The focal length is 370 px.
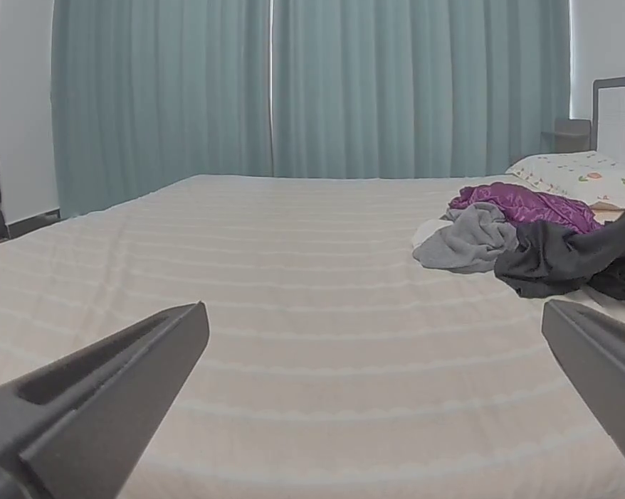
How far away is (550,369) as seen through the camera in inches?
16.52

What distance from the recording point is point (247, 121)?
6.443ft

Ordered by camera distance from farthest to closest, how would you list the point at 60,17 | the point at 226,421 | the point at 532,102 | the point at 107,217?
1. the point at 60,17
2. the point at 532,102
3. the point at 107,217
4. the point at 226,421

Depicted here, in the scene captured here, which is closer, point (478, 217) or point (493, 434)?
point (493, 434)

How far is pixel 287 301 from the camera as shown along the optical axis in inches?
25.82

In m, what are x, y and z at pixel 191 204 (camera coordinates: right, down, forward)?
(-0.422, -0.143, 1.284)

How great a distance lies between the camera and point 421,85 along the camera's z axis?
5.631 feet

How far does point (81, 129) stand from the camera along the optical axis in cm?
222.1

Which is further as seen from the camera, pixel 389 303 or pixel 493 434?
pixel 389 303

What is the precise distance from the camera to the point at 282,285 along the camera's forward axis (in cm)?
71.6

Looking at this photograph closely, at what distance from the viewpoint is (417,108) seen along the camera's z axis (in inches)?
69.52

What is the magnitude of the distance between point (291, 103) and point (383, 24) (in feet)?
2.152

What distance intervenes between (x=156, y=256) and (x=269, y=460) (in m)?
0.585

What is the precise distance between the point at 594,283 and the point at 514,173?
42.50 inches

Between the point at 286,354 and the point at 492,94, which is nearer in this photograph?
the point at 286,354

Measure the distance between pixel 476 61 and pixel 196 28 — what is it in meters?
1.603

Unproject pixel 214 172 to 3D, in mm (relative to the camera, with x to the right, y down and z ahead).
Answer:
(-575, -425, 2115)

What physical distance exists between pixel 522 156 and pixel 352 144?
96.0 cm

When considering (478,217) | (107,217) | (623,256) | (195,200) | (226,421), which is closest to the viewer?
(226,421)

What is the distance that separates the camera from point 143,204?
129.5 centimetres

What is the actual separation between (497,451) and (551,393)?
110 millimetres

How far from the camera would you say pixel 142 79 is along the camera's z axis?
2007mm

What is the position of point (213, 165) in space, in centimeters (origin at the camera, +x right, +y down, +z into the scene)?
(-58.4, -46.4, 210.2)
